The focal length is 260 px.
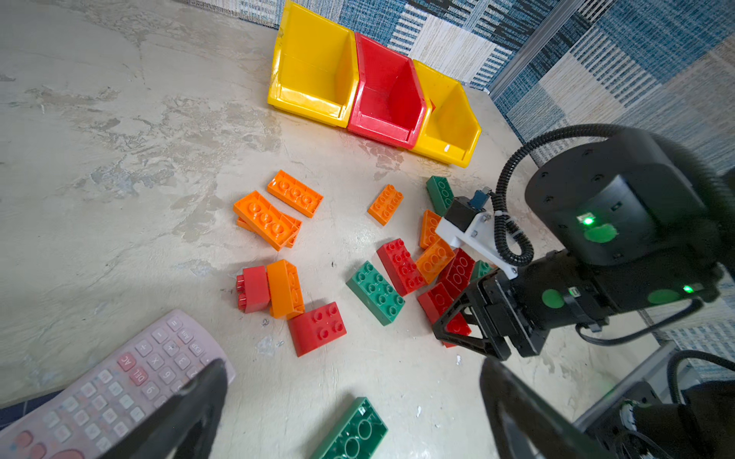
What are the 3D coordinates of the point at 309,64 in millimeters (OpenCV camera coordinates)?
(-80, -274, 480)

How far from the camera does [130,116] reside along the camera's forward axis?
0.973ft

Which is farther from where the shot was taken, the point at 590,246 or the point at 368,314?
the point at 368,314

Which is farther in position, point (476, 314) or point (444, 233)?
point (444, 233)

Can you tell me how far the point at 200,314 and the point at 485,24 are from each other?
855 millimetres

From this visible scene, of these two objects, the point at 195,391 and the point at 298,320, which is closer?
the point at 195,391

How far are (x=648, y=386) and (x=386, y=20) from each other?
0.808m

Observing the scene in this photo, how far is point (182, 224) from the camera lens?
10.31 inches

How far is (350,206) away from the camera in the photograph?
36.2 cm

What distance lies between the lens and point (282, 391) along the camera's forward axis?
0.228m

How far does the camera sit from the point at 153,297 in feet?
0.733

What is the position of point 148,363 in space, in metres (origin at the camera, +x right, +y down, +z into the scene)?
(-0.147, 0.096, 0.186)

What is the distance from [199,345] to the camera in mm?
204

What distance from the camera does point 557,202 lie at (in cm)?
17.0

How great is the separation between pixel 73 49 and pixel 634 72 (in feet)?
3.288

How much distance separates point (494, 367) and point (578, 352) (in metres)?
0.460

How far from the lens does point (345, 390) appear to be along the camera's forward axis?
24.8cm
